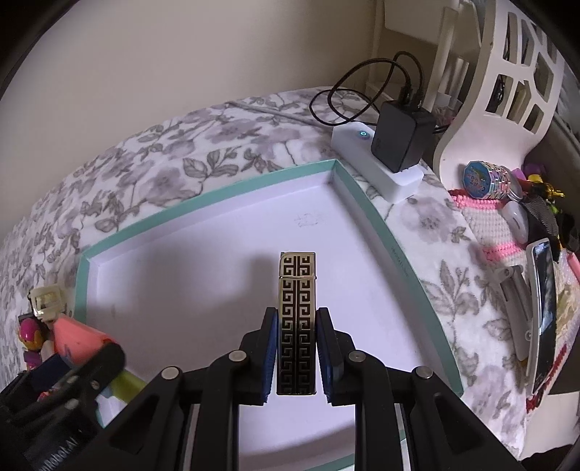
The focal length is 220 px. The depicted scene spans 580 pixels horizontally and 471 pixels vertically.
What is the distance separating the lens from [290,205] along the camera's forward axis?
0.207 m

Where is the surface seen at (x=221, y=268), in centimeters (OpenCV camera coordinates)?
(-6.0, 1.1, 17.8)

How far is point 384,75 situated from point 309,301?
0.538 m

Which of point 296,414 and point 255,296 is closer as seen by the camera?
point 296,414

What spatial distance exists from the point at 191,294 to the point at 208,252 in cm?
4.0

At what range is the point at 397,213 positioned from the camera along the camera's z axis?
205 millimetres

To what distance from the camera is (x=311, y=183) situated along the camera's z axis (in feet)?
0.698

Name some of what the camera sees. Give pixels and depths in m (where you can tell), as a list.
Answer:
- phone (542, 311)
- black charger (400, 139): 0.161 m

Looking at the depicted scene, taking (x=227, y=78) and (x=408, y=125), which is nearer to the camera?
(x=408, y=125)

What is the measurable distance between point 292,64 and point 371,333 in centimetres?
47.6

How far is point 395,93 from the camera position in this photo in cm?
35.8

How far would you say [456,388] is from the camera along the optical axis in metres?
0.106

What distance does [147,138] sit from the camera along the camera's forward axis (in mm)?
298

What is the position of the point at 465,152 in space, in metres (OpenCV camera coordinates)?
(0.242, -0.145, 0.220)

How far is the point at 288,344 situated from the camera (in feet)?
0.352

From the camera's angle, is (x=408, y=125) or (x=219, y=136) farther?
(x=219, y=136)

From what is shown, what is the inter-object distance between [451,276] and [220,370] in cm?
20.3

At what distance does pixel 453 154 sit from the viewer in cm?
22.4
